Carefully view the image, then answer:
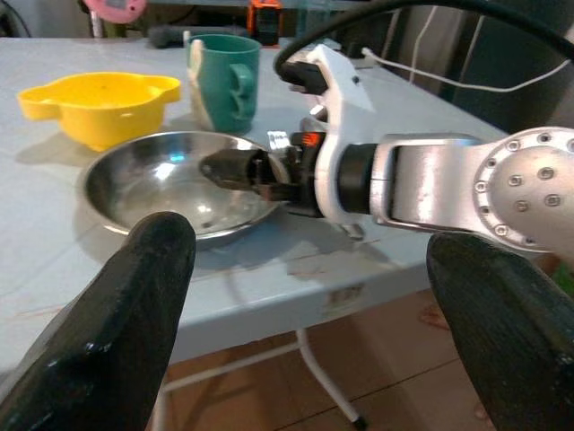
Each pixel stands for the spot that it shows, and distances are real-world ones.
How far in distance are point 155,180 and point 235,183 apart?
9.1cm

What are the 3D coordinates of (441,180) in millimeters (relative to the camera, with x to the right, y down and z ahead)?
(79, -18, 190)

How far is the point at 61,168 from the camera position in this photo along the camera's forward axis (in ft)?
1.12

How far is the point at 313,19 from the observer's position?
82.7cm

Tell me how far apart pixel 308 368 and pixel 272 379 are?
9.9 centimetres

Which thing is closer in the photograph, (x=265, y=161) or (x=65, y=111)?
(x=265, y=161)

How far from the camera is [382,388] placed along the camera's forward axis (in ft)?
3.06

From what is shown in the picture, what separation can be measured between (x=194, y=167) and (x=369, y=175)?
188 mm

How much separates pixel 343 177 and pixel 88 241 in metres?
0.19

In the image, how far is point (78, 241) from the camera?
0.868 feet

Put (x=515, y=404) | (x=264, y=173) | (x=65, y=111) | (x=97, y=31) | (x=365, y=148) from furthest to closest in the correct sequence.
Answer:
(x=97, y=31) > (x=65, y=111) > (x=264, y=173) > (x=365, y=148) > (x=515, y=404)

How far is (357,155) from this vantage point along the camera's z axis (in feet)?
0.73

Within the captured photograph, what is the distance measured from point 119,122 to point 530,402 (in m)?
0.35

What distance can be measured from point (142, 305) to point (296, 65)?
0.647ft

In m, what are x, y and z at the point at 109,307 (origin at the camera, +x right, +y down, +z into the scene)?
(-0.030, 0.015, 0.060)

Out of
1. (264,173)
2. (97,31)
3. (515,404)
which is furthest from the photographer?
(97,31)

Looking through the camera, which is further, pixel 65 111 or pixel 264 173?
pixel 65 111

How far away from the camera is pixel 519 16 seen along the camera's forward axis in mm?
176

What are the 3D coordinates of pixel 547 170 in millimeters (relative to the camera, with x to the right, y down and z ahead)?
(111, -19, 157)

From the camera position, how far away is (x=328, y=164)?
0.23 meters

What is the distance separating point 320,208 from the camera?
9.63 inches

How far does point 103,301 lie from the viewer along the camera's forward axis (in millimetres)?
62
